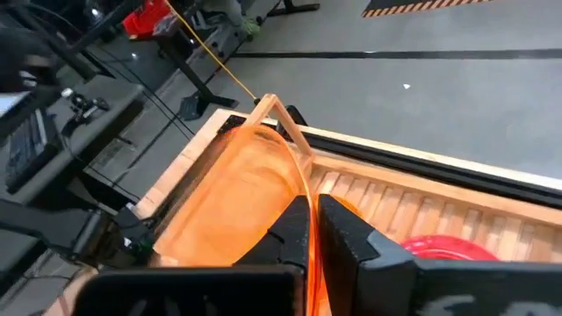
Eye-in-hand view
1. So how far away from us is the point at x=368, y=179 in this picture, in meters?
0.438 m
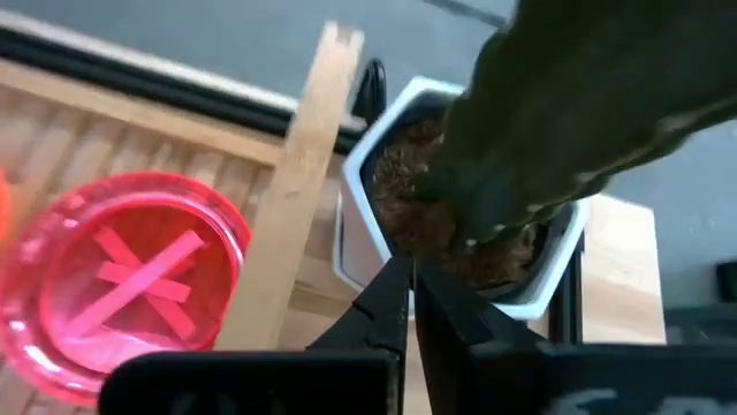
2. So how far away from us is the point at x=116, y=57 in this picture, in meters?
0.326 m
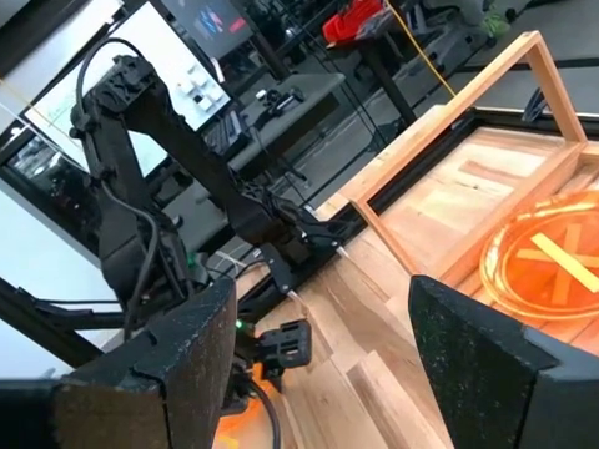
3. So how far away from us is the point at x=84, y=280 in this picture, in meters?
3.384 m
